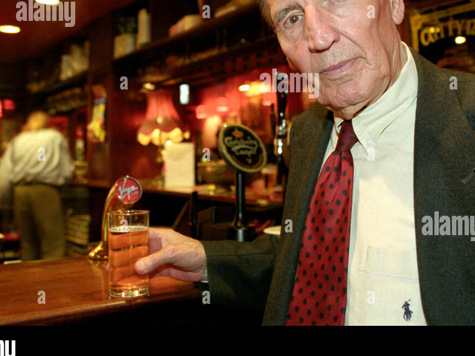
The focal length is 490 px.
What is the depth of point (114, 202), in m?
1.889
